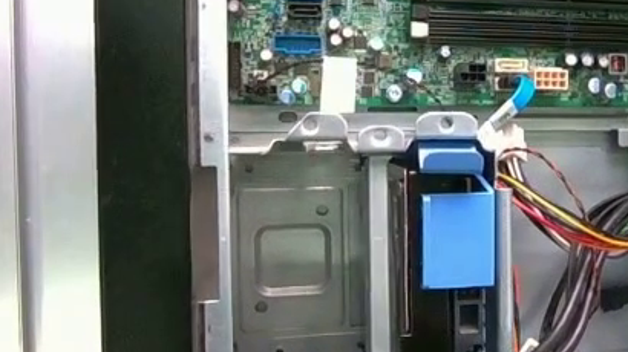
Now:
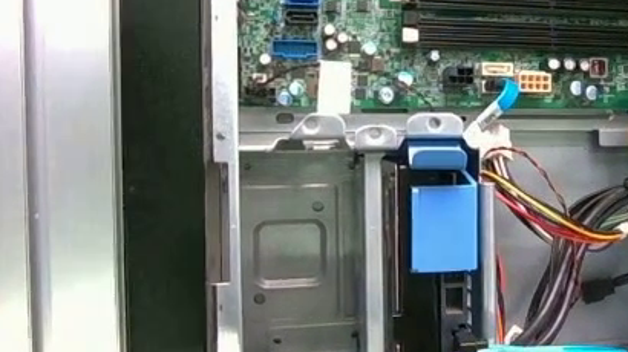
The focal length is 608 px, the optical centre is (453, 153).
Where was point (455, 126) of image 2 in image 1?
[469, 126]
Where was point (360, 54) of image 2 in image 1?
[367, 49]
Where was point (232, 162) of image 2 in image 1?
[221, 167]
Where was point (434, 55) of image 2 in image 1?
[444, 51]
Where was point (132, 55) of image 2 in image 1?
[109, 48]
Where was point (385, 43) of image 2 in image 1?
[393, 38]
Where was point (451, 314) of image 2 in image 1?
[465, 333]
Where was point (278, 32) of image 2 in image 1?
[280, 27]
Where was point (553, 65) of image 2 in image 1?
[570, 61]
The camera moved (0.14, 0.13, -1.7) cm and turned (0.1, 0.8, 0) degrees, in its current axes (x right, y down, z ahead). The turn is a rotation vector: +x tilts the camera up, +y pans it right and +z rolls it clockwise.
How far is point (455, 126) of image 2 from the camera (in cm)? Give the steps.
Match in image 1: (469, 126)
Lens distortion: small
Without the rotation = (469, 126) rotated by (-0.1, -0.8, 0) degrees = (461, 127)
Disparity in x = 461 − 455 = 6 px, too small to triangulate
Depth ≈ 18.4 cm
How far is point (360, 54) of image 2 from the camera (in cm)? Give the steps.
Match in image 1: (367, 49)
Lens distortion: small
Without the rotation = (367, 49) rotated by (-0.1, -0.8, 0) degrees = (358, 50)
Disparity in y = 50 − 54 = -4 px, too small to triangulate
Depth ≈ 31.8 cm
